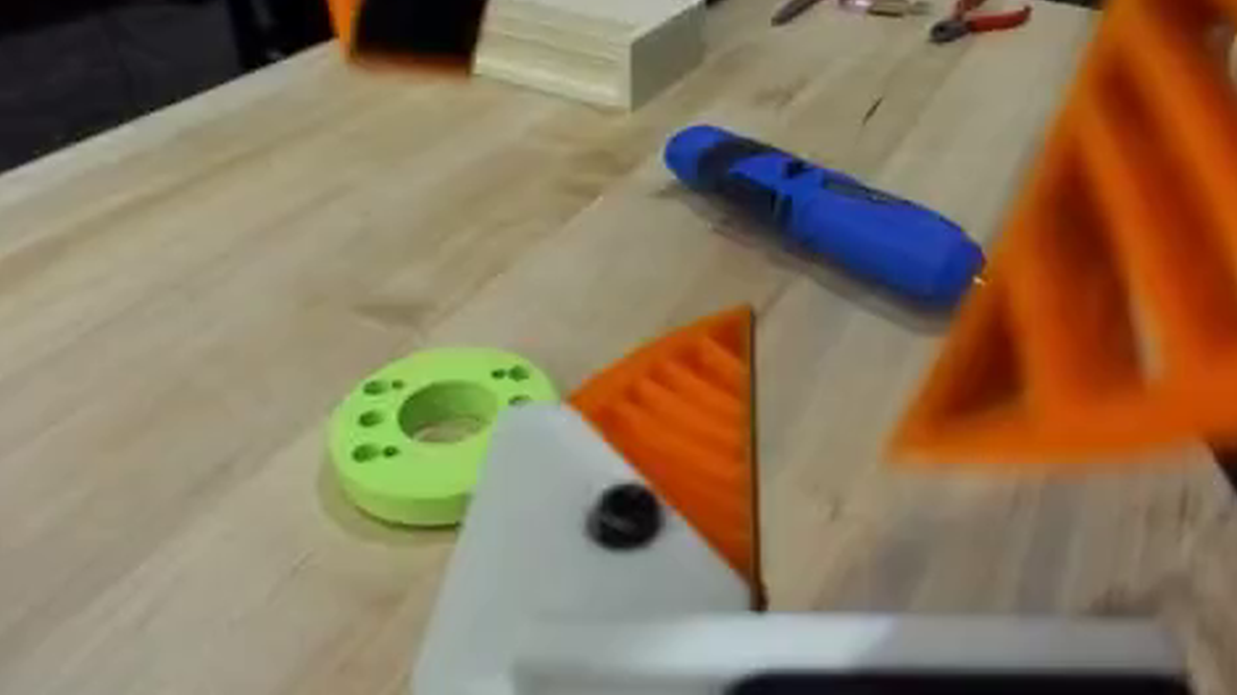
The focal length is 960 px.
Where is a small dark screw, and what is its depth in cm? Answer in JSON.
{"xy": [625, 522], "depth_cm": 12.9}
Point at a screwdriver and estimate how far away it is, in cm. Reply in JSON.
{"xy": [888, 238], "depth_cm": 47.5}
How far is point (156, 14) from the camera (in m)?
3.162
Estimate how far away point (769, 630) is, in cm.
9.9
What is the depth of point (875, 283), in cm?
50.5
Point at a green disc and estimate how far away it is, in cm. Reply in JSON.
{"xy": [414, 422], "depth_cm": 38.9}
